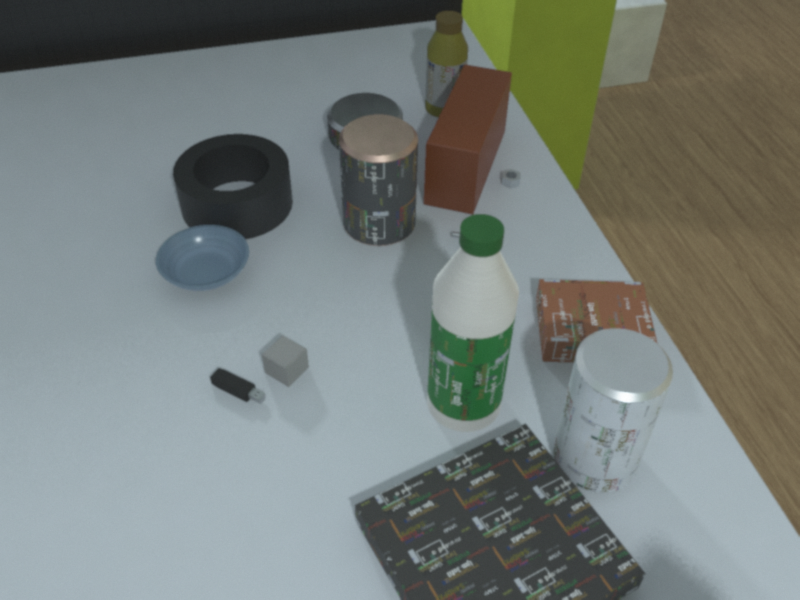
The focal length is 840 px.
is the plug at (236, 386) further away than 100 cm from cam
No.

quick q: the can at (611, 408) farther from cam than the bowl at (202, 257)?
No.

How far apart are the plug at (236, 386) and the bowl at (202, 257) in real space, point to point?
Roughly 17.4 cm.

Which is the far one, pixel (464, 44) or pixel (184, 259)?
That would be pixel (464, 44).

Work out how far pixel (214, 139) is from the camera's viewpoint.
About 87.9 cm from the camera.

What is the distance between pixel (184, 259) and the can at (611, 408), measured point to point?
About 44.4 cm.

For this image, determine the depth of pixel (412, 353).
It's 74.1 cm away.

